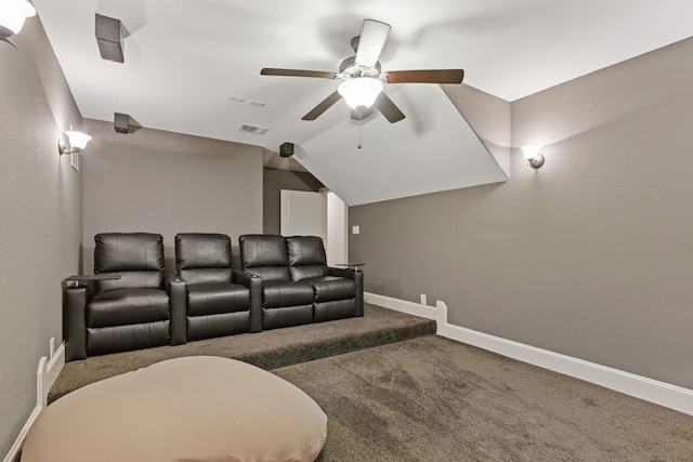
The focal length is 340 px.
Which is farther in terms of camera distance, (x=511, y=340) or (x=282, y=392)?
(x=511, y=340)

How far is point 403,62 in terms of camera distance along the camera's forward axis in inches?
106

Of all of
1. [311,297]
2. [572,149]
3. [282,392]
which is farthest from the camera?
[311,297]

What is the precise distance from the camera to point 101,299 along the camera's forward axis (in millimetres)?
2826

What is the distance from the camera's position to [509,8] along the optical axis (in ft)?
6.78

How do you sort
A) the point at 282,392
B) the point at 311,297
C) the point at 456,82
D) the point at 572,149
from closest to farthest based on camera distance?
1. the point at 282,392
2. the point at 456,82
3. the point at 572,149
4. the point at 311,297

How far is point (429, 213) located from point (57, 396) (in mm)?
3710

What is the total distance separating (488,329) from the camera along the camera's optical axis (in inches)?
137

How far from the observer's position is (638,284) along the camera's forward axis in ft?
8.12

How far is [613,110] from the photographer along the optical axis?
2.63 meters

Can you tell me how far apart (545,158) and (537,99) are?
1.90 feet

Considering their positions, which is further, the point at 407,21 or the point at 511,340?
the point at 511,340

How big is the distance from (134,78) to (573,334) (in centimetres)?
431

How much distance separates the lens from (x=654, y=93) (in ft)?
7.95

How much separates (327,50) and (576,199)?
2315mm

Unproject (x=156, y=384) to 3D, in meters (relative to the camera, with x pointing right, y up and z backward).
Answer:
(-0.84, -0.68, -1.52)

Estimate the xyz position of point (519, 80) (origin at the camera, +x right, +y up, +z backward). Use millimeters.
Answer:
(1487, 1296, -2959)

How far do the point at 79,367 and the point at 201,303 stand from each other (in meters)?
0.96

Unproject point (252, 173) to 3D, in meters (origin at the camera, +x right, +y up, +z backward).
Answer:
(-1.40, 0.86, -5.12)

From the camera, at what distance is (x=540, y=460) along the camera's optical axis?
1.71 m

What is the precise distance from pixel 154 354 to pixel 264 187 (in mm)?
3588

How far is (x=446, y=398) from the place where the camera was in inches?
92.9

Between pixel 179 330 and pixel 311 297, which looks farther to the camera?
pixel 311 297
